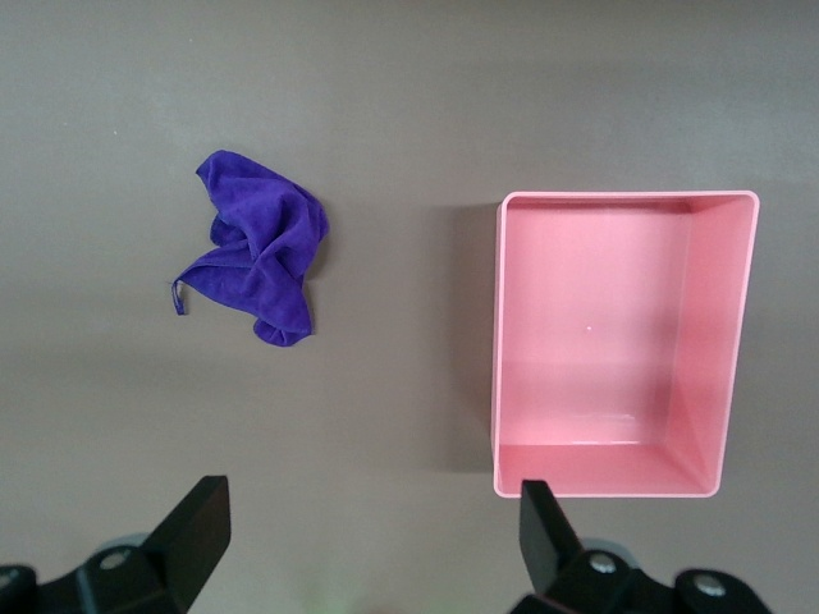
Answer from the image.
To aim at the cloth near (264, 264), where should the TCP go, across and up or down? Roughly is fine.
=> Left 15 centimeters / up 6 centimeters.
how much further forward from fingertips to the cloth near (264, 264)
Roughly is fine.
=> Approximately 39 centimeters.
